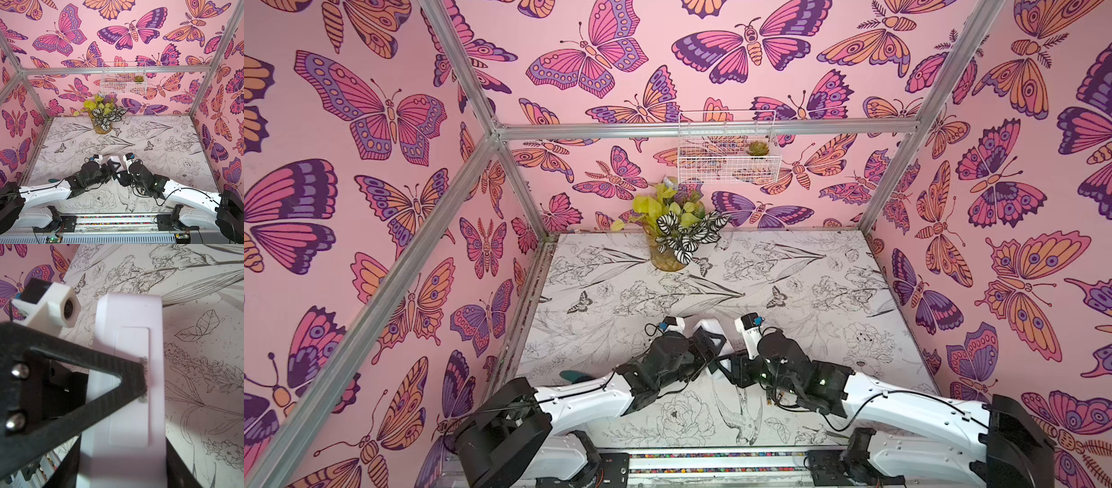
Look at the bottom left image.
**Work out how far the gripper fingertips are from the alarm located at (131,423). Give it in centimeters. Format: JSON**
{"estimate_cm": 2.8}

